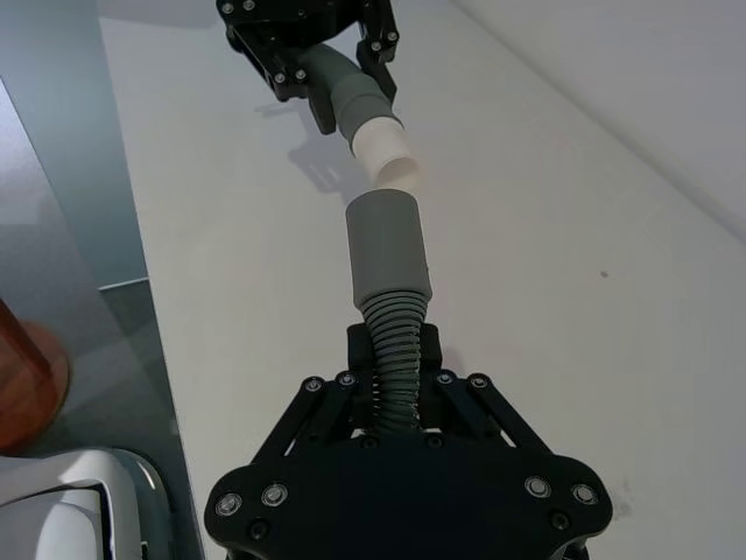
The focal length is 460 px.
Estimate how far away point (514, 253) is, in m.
0.35
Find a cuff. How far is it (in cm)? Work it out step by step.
Location: (389, 244)
Edges: (350, 253), (422, 241)
Apparent size = √((422 - 350)² + (253 - 241)²) = 73 px
True size ≈ 2.7 cm
Depth = focal length · true size / apparent size = 460 · 2.7 / 73 = 17.0 cm
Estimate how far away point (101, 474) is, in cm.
50.7
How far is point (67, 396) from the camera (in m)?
0.78
